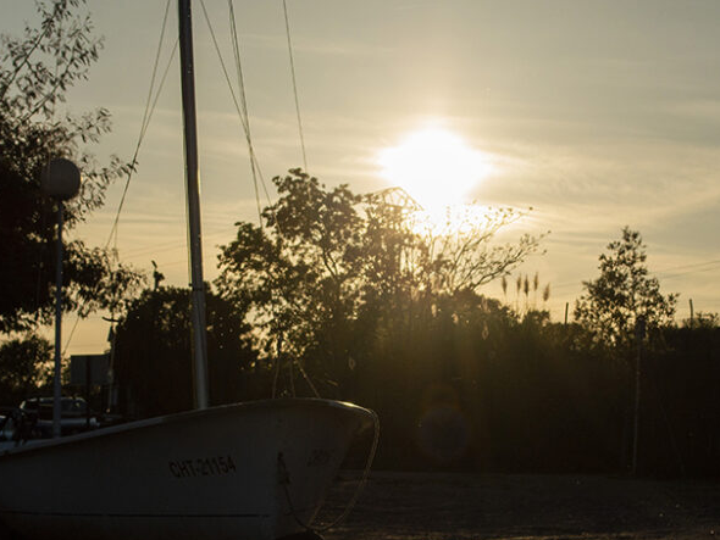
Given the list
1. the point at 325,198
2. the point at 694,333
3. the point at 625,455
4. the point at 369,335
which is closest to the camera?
the point at 625,455

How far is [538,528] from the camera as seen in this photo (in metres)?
15.7

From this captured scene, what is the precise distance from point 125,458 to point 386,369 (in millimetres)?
20398

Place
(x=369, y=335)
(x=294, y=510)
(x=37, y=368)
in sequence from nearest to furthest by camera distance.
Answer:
(x=294, y=510) < (x=369, y=335) < (x=37, y=368)

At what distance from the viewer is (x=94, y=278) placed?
2521 cm

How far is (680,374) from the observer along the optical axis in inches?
934

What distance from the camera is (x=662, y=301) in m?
55.1

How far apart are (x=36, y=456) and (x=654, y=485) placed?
514 inches

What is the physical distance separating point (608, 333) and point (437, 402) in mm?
10080

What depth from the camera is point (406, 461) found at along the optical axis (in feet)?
96.8

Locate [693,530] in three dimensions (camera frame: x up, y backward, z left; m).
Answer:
(-3.00, -14.70, -3.84)

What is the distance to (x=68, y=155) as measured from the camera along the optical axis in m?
23.4

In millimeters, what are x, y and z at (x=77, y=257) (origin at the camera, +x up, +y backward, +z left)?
(230, -25061, 5447)

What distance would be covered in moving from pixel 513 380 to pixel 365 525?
42.2ft

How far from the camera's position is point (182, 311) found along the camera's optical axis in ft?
191

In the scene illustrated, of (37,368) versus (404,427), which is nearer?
(404,427)

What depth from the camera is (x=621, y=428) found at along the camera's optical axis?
1029 inches

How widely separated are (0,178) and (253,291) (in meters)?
30.4

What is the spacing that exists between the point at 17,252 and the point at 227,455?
1092cm

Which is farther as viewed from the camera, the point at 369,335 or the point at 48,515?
the point at 369,335

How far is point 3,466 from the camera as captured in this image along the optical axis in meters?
12.0

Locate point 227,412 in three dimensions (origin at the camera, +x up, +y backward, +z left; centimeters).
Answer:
(-111, -1003, 103)

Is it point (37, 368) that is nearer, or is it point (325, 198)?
point (325, 198)
